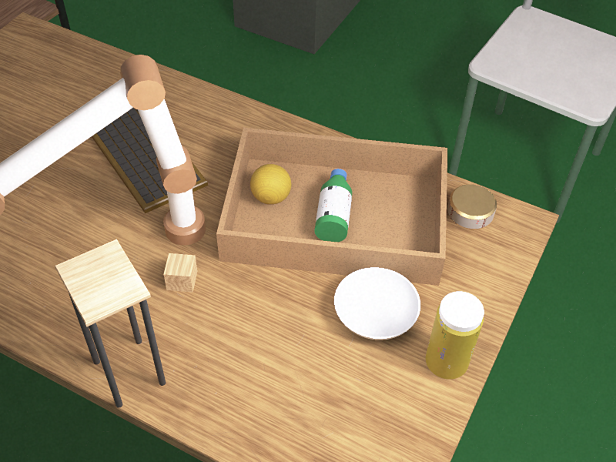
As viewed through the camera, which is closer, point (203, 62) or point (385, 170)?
point (385, 170)

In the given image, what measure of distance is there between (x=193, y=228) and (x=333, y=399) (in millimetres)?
391

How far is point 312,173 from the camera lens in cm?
153.6

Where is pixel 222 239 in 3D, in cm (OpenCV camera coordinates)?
(-14.4, 1.4, 135.2)

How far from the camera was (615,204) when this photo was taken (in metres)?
2.73

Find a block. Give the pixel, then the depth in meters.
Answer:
[180, 272], 1.328 meters

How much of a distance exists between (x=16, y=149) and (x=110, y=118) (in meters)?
0.49

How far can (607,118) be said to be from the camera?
232.8 centimetres

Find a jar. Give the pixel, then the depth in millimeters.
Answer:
[454,335], 1161 millimeters

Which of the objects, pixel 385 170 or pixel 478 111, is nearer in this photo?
pixel 385 170

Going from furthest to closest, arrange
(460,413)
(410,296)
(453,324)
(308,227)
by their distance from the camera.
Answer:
(308,227)
(410,296)
(460,413)
(453,324)

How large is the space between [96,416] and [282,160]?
104.9 centimetres

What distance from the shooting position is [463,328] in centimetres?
114.9

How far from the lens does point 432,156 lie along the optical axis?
149.3cm

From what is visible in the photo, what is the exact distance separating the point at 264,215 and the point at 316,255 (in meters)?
0.16

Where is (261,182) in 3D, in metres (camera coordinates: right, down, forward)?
(-0.083, -0.087, 1.431)

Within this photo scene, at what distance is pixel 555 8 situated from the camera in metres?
3.44

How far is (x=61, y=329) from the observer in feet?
4.29

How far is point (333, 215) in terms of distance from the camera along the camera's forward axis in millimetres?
1392
